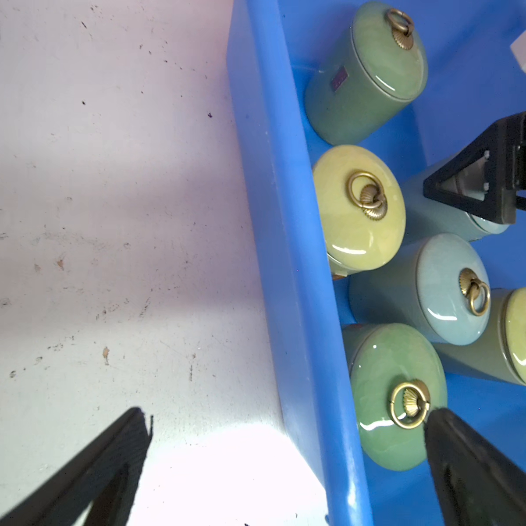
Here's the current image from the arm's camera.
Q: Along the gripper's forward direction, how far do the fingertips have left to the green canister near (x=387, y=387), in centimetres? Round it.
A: It's 6 centimetres.
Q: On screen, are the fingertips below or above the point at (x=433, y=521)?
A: The fingertips appear above the point at (x=433, y=521) in the photo.
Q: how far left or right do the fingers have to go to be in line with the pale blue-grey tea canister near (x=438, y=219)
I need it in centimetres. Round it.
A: For the pale blue-grey tea canister near (x=438, y=219): 14 centimetres right.
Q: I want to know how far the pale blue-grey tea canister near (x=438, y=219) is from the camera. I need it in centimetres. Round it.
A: Maybe 27 centimetres.
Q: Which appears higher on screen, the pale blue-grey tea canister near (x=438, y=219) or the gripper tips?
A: The pale blue-grey tea canister near (x=438, y=219) is higher in the image.
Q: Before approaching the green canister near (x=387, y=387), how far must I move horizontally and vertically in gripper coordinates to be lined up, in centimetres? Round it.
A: The alignment correction needed for the green canister near (x=387, y=387) in the tool frame is 6 centimetres right and 6 centimetres down.
